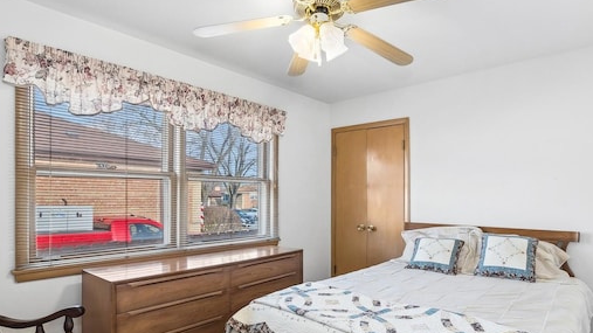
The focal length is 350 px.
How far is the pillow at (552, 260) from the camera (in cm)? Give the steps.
Edge pixels: (547, 242), (547, 280)
Real span ≈ 30.6 cm
Apparent span = 280 − 242 = 38 px
Depth = focal length × real span ÷ apparent span = 350 × 30.6 ÷ 38 = 281.8 cm
